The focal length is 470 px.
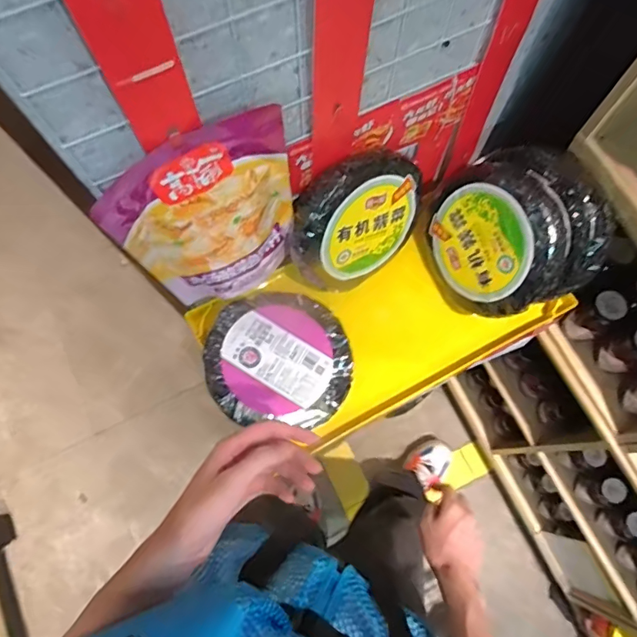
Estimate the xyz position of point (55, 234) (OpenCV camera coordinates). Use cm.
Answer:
(-97.6, -31.3, 174.9)

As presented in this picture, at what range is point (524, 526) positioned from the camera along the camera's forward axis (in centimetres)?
136.8

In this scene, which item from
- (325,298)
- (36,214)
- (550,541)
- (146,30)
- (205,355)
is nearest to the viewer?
(146,30)

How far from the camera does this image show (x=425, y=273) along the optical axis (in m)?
0.743

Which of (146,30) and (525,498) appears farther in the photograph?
(525,498)

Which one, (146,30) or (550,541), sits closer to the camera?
(146,30)

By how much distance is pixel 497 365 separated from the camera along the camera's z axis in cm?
112.0

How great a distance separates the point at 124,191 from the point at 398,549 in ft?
2.471

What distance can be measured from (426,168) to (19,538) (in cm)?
155.4

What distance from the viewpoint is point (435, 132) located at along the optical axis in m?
0.644

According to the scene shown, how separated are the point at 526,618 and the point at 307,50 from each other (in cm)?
159.5

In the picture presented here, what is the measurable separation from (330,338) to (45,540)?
1.276 m

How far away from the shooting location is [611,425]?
0.784 metres

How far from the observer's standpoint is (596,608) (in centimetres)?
116.7

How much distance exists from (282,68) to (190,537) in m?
0.412

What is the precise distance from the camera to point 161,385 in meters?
1.531

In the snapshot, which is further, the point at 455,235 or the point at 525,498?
the point at 525,498

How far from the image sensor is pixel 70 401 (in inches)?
62.71

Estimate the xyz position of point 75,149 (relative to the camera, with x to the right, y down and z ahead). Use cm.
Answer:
(-20.7, -14.4, 40.1)

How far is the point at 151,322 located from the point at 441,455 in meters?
1.040

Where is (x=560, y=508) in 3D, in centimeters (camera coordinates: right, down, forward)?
(63.6, 50.0, 123.7)

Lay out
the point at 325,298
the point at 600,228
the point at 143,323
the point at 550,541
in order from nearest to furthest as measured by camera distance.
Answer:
the point at 600,228
the point at 325,298
the point at 550,541
the point at 143,323

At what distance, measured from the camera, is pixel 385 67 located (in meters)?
0.490
